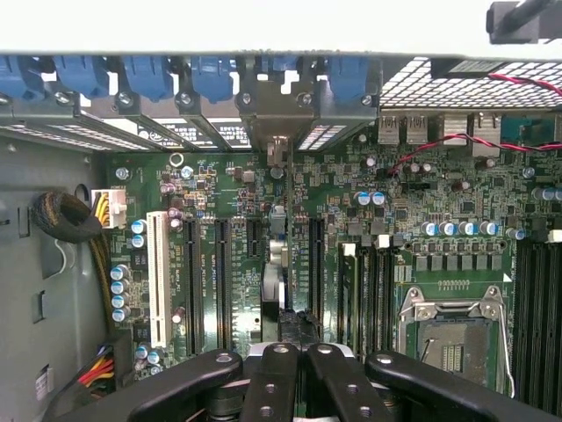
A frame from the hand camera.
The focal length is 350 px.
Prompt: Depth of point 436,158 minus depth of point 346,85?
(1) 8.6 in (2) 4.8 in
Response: 2

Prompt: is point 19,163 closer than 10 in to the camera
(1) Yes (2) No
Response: 1

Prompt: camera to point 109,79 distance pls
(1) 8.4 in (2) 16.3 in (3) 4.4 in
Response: 3

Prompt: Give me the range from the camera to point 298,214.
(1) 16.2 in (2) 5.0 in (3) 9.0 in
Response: 3

